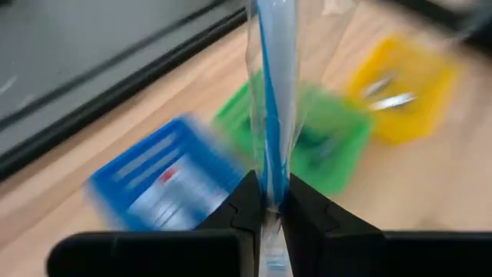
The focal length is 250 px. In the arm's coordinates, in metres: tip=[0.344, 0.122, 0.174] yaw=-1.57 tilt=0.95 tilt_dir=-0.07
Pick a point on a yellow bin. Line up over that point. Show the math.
Yellow bin: pixel (420, 70)
Spot straight below the gripper: (241, 255)
Offset right in the image ≈ 0.265 m
Offset up in the image ≈ 0.255 m
Image right, in the arm's axes = (cos(yaw), sin(yaw)) = (cos(-1.57), sin(-1.57)) = (0.001, -1.000)
Image up, in the arm's axes = (-sin(yaw), cos(yaw)) = (1.000, 0.001)
Move = offset right × image right + offset up × image up = 0.265 × (0.001, -1.000) + 0.255 × (1.000, 0.001) = (0.255, -0.265) m
Goal = tip + move = (0.344, 0.122) + (0.255, -0.265) = (0.599, -0.143) m
Distance to move = √(0.255² + (-0.265)²) = 0.368 m
Already lined up (within 0.02 m)? 0.368 ≥ 0.02, so no
